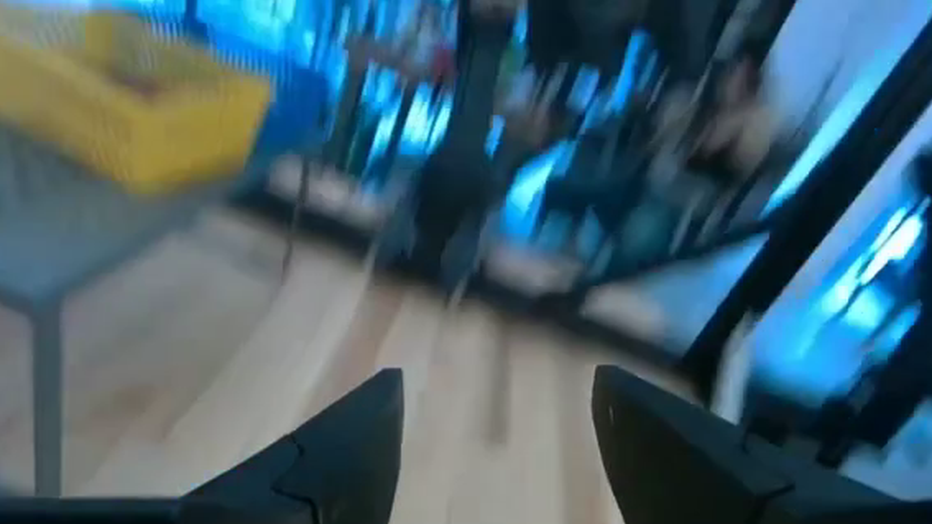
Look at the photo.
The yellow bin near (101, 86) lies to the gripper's left.
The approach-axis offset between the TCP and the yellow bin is 7 inches.
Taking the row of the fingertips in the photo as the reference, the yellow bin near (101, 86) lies above it.
